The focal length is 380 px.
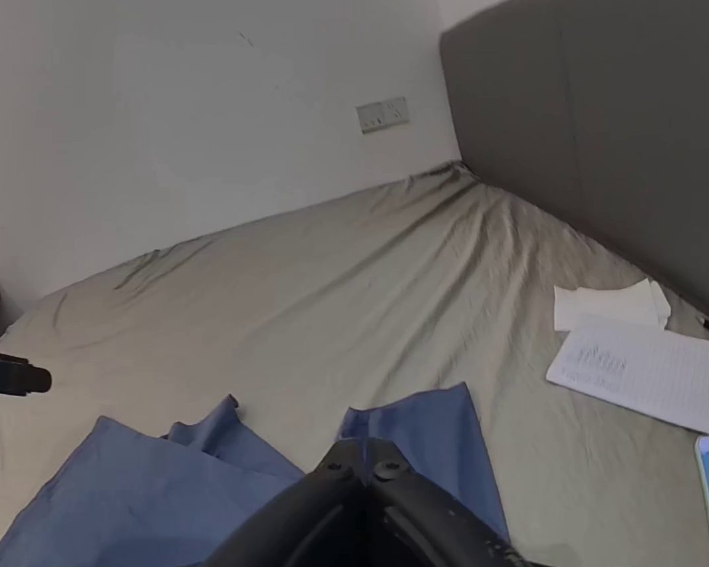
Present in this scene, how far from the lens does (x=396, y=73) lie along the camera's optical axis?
117.8 centimetres

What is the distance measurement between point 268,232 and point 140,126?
0.653 metres

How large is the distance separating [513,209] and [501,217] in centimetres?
5.9

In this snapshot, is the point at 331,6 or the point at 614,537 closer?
the point at 614,537

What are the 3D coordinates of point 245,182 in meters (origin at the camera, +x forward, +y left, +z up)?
(1.307, 0.397, 0.365)

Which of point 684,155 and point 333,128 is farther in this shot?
point 333,128

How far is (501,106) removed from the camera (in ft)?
2.702

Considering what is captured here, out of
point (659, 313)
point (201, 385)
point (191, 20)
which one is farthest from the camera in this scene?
point (191, 20)

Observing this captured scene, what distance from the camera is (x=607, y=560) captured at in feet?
0.680

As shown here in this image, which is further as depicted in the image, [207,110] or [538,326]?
[207,110]

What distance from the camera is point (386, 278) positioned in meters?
0.726

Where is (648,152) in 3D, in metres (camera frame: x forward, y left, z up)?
(0.408, -0.416, 0.186)

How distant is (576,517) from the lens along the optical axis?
252mm

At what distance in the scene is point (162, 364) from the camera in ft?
2.145

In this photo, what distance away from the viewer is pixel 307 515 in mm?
69

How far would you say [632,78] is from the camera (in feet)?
1.247

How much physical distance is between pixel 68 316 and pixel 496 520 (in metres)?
1.354

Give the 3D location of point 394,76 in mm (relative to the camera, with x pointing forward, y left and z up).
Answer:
(1184, -132, 723)

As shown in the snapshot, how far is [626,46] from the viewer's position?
361mm

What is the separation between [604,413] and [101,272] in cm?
173.0

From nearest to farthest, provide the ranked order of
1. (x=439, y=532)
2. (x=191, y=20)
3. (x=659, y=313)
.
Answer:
(x=439, y=532), (x=659, y=313), (x=191, y=20)

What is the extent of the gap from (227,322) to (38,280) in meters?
1.384

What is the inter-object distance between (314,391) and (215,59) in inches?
46.22
